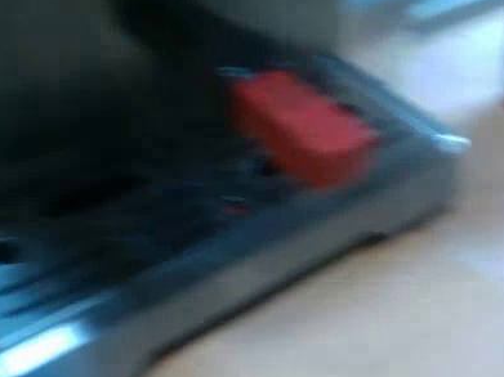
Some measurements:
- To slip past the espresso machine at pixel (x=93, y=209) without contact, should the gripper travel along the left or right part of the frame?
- right
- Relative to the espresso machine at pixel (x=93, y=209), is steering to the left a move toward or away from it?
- toward
